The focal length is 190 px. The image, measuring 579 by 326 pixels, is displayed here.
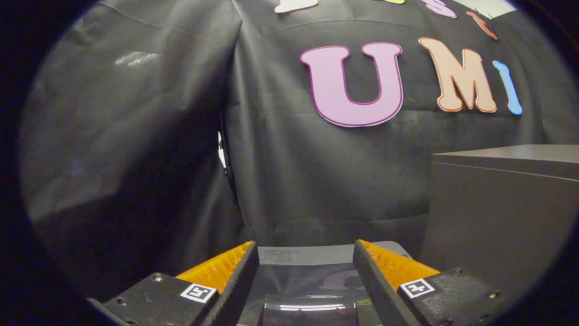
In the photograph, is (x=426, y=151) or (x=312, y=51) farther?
(x=312, y=51)

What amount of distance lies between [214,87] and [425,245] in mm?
596

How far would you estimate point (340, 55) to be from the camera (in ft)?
1.587

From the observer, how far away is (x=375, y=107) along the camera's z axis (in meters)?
0.485

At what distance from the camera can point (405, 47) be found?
41.9 centimetres

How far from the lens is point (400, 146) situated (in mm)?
484

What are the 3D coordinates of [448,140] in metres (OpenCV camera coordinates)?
(0.472, -0.082, 0.436)

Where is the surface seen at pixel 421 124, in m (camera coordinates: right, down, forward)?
(0.375, -0.131, 0.455)

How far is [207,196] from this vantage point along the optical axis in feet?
1.406

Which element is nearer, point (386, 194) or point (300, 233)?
point (386, 194)

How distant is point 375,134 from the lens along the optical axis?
0.499 meters

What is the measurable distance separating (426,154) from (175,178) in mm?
638

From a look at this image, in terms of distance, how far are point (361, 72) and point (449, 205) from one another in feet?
1.524

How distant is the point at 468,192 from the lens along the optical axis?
170 mm

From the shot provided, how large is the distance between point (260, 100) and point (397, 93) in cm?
40.1

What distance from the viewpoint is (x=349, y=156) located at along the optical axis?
1.728ft
